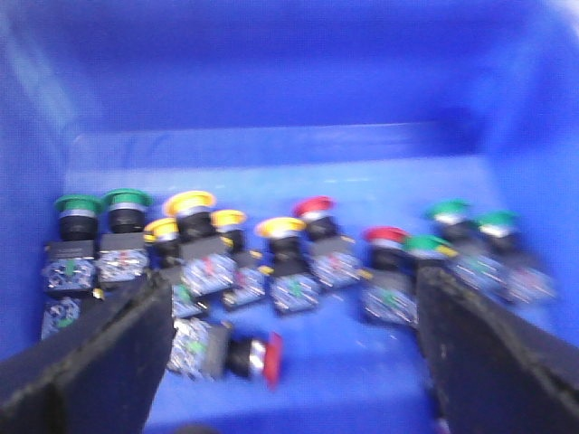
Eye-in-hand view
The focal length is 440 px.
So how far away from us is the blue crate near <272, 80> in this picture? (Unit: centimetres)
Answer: Looks like 38.7 centimetres.
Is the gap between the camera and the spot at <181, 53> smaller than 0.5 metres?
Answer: Yes
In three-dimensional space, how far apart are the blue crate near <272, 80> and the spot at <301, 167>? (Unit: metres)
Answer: Roughly 0.087 metres in a straight line.
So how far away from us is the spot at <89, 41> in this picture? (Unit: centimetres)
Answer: I'd estimate 32.9 centimetres.
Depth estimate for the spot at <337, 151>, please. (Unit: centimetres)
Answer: Roughly 43.9 centimetres from the viewpoint.
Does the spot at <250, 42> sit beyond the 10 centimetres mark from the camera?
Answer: Yes
